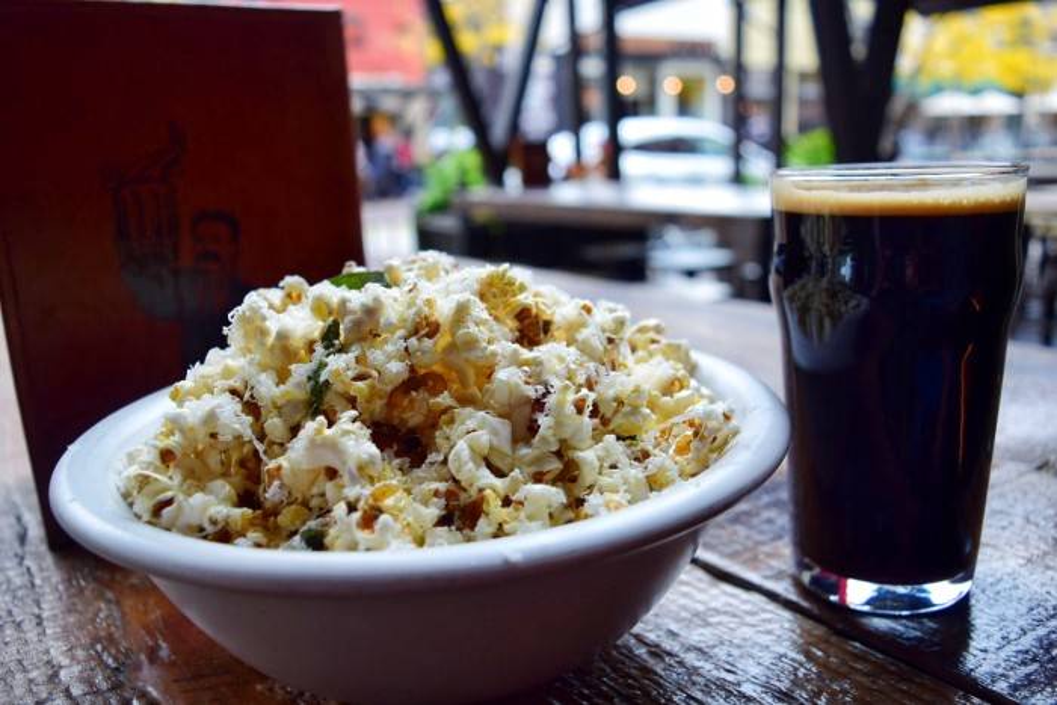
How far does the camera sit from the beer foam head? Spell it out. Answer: eighteen inches
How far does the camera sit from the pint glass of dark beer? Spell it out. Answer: eighteen inches
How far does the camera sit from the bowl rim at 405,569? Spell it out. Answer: fourteen inches
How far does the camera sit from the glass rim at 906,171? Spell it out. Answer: eighteen inches
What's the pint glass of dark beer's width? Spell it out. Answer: three inches
